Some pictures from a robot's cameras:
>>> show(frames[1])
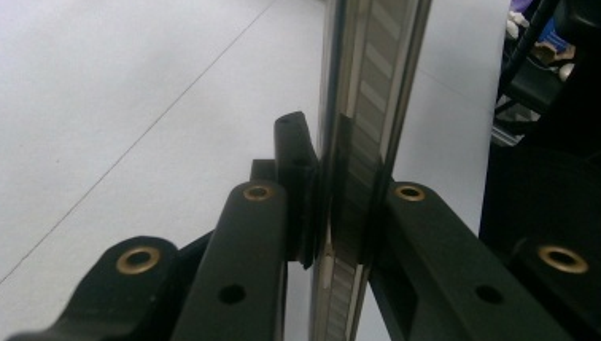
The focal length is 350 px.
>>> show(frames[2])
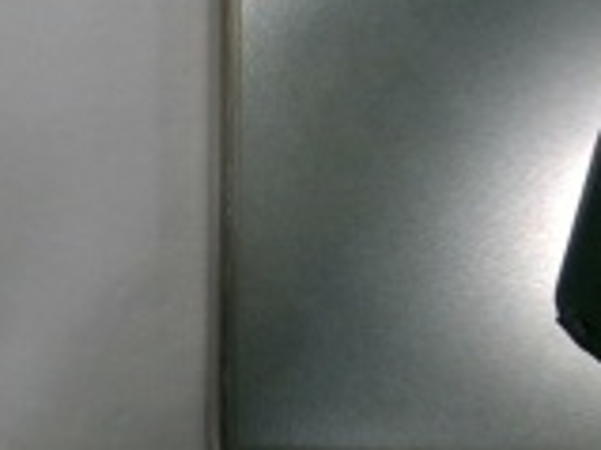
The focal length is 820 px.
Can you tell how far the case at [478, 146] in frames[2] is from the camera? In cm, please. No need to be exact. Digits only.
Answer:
14
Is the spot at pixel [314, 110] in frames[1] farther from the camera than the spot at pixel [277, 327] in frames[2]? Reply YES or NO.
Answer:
YES
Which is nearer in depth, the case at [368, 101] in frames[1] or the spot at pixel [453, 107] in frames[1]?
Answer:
case at [368, 101] in frames[1]
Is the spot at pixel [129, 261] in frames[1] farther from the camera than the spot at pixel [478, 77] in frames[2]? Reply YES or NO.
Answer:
NO
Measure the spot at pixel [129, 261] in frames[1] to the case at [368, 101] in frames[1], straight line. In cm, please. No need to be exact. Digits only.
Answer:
5
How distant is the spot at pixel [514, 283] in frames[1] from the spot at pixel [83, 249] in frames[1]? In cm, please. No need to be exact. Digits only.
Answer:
16
